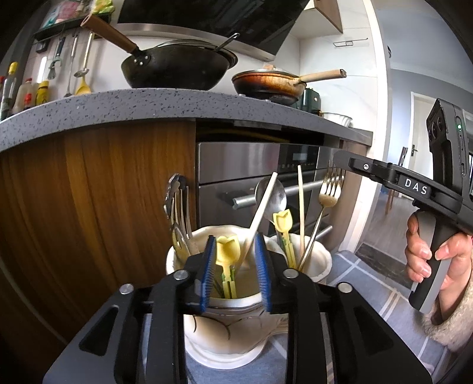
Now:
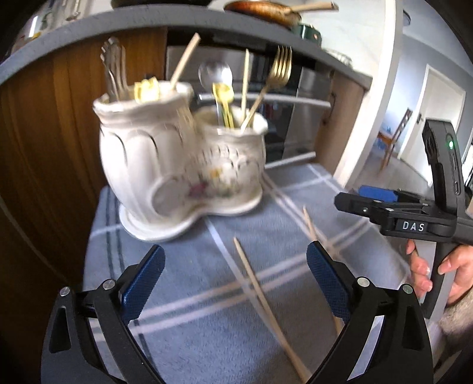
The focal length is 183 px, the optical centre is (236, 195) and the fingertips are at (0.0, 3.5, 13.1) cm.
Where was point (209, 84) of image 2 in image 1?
[270, 214]
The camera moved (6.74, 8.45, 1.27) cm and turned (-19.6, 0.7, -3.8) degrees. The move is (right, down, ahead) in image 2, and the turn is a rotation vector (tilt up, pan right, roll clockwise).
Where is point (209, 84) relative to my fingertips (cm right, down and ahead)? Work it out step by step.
Same point in image 1: (270, 214)
Lens distortion: too large to triangulate
Depth by eye ≈ 18.8 cm
Right of the camera ≈ -3.3 cm
Down from the camera ≈ -13.3 cm
Offset = (right, down, depth) - fingertips = (-3.3, -13.3, 18.8) - (0.0, 3.5, 13.1) = (-3.3, -16.8, 5.7) cm
Is that point where the fingertips would close? no
